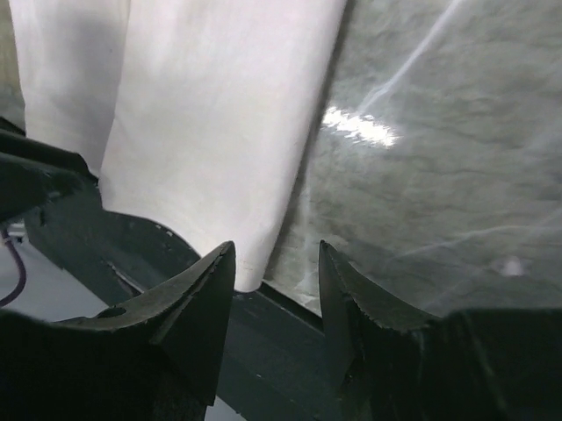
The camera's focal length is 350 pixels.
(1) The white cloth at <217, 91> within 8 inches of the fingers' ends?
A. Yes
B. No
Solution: A.
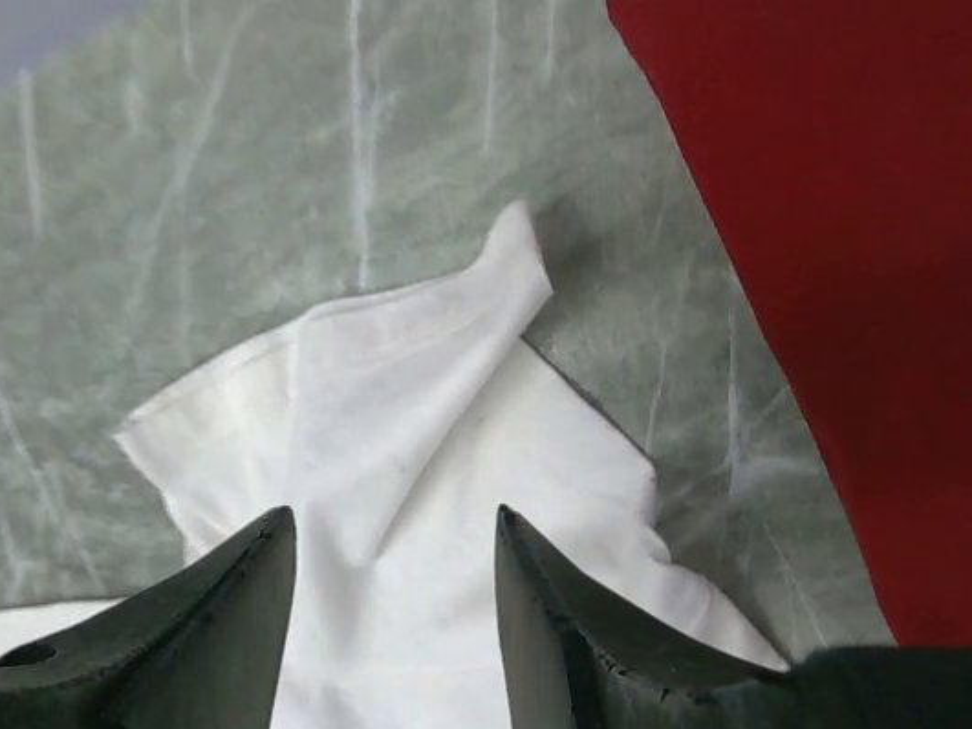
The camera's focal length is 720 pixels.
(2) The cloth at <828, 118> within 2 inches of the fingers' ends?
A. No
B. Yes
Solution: A.
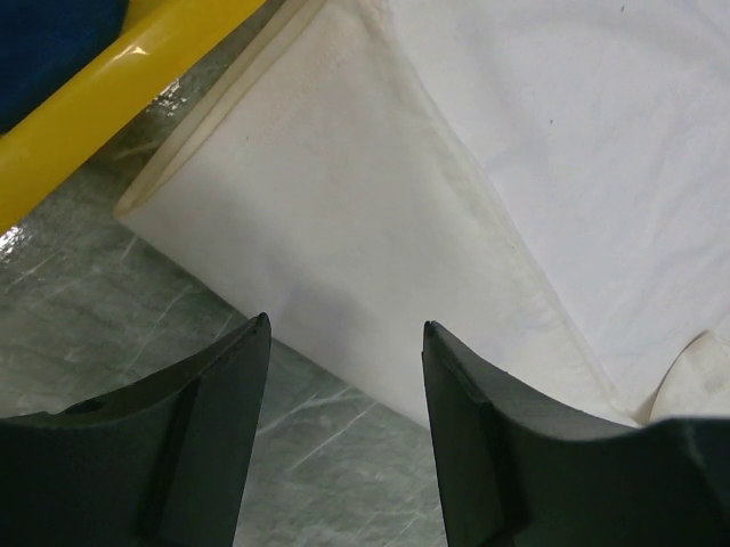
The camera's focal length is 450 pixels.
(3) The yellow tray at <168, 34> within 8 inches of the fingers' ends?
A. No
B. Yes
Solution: B.
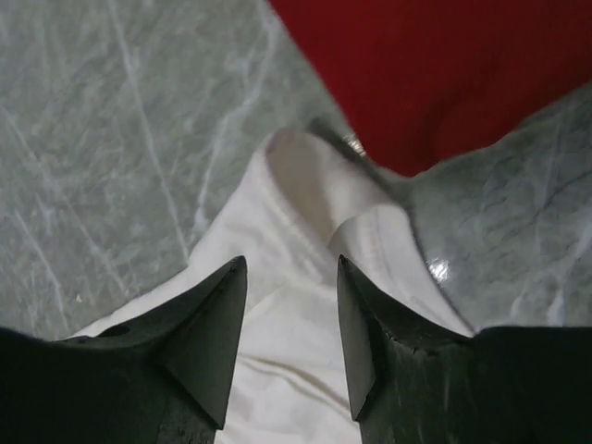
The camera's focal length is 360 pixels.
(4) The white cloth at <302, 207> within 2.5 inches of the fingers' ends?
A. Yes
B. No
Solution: A.
